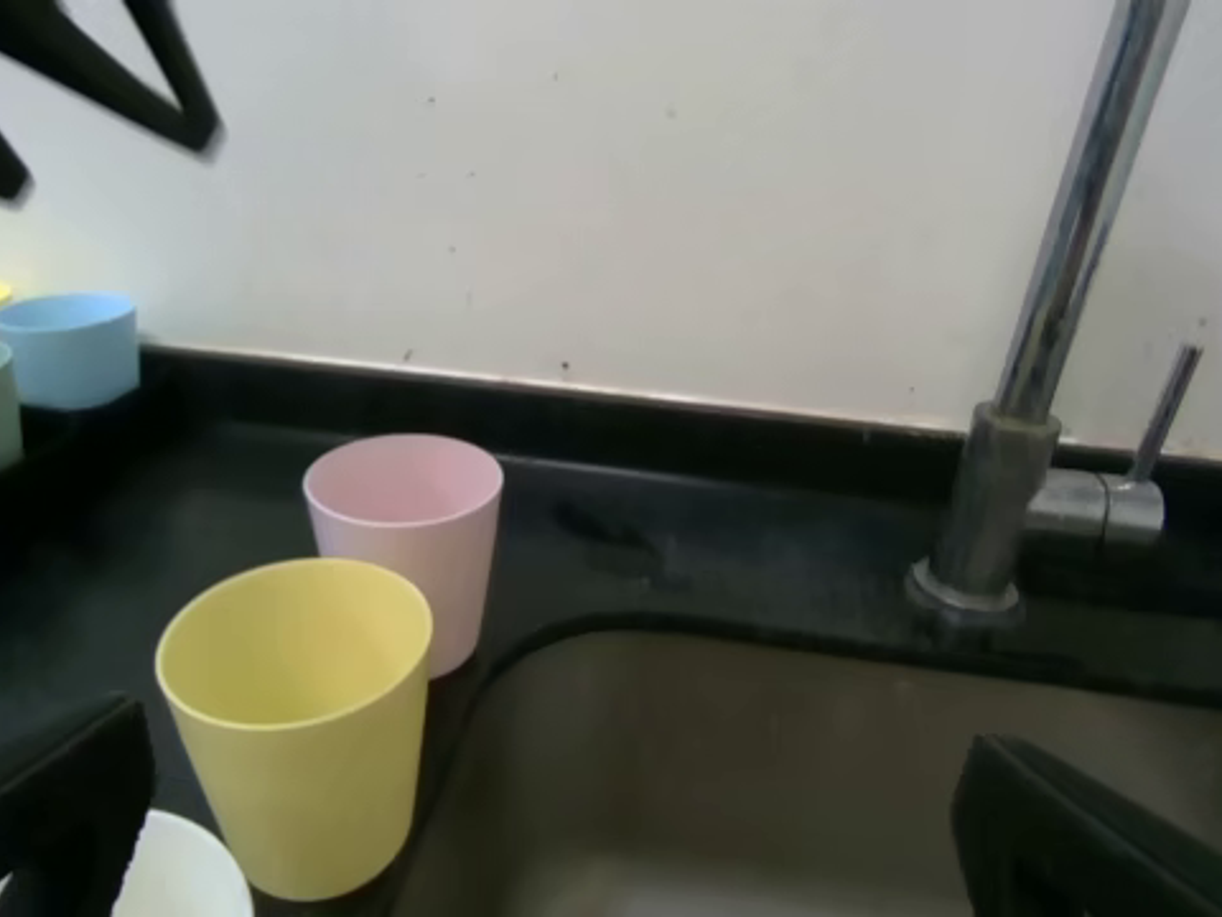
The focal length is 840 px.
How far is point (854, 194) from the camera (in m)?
0.440
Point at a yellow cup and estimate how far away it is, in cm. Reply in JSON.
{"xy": [294, 648], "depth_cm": 27.4}
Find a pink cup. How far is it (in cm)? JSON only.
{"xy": [400, 492], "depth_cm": 35.6}
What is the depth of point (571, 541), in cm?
43.8
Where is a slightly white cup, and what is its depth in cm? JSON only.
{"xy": [182, 882], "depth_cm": 25.2}
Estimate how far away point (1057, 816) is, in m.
0.083
